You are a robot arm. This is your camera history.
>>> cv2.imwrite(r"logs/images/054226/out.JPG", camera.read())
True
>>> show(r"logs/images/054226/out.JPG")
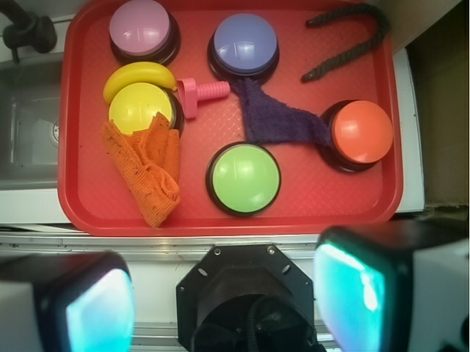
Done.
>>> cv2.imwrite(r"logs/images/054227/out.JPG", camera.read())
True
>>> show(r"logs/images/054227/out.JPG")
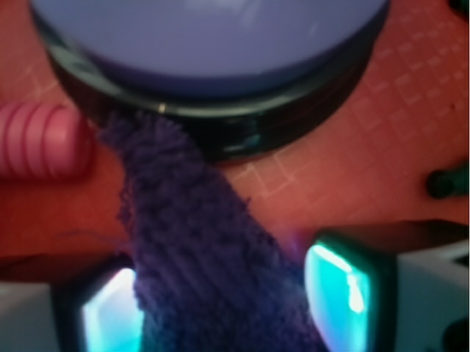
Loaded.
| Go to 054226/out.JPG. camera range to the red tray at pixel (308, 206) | 29cm. |
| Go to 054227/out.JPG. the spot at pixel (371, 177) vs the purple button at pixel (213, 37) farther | The spot at pixel (371, 177). |
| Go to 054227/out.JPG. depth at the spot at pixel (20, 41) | 7cm. |
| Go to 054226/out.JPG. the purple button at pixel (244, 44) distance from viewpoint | 26cm. |
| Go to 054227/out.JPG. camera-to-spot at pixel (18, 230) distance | 6cm. |
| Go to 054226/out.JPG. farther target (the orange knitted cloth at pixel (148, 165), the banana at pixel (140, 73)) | The banana. |
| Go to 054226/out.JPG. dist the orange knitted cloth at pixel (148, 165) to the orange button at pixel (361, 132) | 23cm. |
